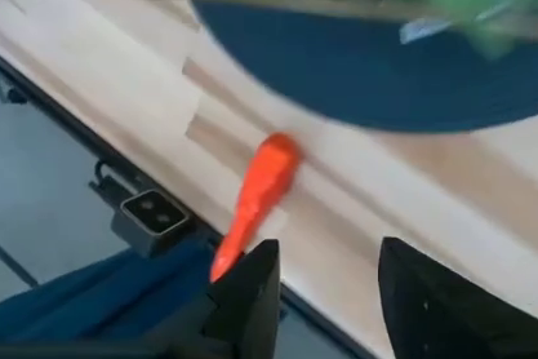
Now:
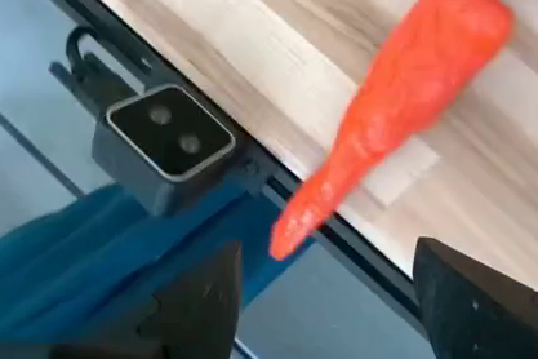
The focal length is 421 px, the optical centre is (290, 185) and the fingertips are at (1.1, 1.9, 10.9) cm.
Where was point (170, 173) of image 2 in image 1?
[154, 232]
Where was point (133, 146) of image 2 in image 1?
[134, 220]
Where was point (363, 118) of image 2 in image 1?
[247, 199]
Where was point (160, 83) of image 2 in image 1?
[146, 189]
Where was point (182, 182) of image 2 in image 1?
[160, 237]
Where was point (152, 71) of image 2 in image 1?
[142, 183]
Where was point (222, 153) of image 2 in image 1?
[181, 222]
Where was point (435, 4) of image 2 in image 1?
[266, 148]
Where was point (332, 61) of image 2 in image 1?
[232, 172]
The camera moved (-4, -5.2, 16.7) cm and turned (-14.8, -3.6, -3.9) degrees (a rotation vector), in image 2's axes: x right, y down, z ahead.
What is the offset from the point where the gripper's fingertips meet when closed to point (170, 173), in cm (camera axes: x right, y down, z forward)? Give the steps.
Match in image 1: (154, 232)
Lens distortion: small
Corrected for the turn = (154, 232) rotated by (14.8, 3.6, 3.9) degrees = (183, 114)
Shift in y = 114 - 173 = -59 px
Pixels from centre = 114 - 185 = -71 px
Depth = (focal length * move down - pixels from centre * move ahead) / shift = (421 * (-5.2) - (-71) * 16.7) / (-59) = (-2189.2 - (-1185.7)) / (-59) = -1003.5 / (-59) = 17.0 cm
Right of the camera = (x - centre x) * depth / focal length = (170 - 290) * 17.0 / 421 = -4.8 cm
Down from the camera = (y - centre y) * depth / focal length = (173 - 185) * 17.0 / 421 = -0.5 cm
Offset = (right, down, depth) - fingertips = (-4.8, -0.5, 17.0) - (1.1, 1.9, 10.9) = (-5.9, -2.4, 6.1) cm
Would the fingertips close on that exact spot? no
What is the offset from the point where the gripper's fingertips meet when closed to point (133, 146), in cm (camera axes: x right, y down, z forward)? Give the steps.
Match in image 1: (134, 220)
Lens distortion: small
Corrected for the turn = (134, 220) rotated by (14.8, 3.6, 3.9) degrees = (163, 101)
Shift in y = 101 - 146 = -45 px
Pixels from centre = 101 - 185 = -84 px
Depth = (focal length * move down - pixels from centre * move ahead) / shift = (421 * (-5.2) - (-84) * 16.7) / (-45) = (-2189.2 - (-1402.8)) / (-45) = -786.4 / (-45) = 17.5 cm
Right of the camera = (x - centre x) * depth / focal length = (133 - 290) * 17.5 / 421 = -6.5 cm
Down from the camera = (y - centre y) * depth / focal length = (146 - 185) * 17.5 / 421 = -1.6 cm
Offset = (right, down, depth) - fingertips = (-6.5, -1.6, 17.5) - (1.1, 1.9, 10.9) = (-7.6, -3.5, 6.6) cm
Would the fingertips close on that exact spot? no
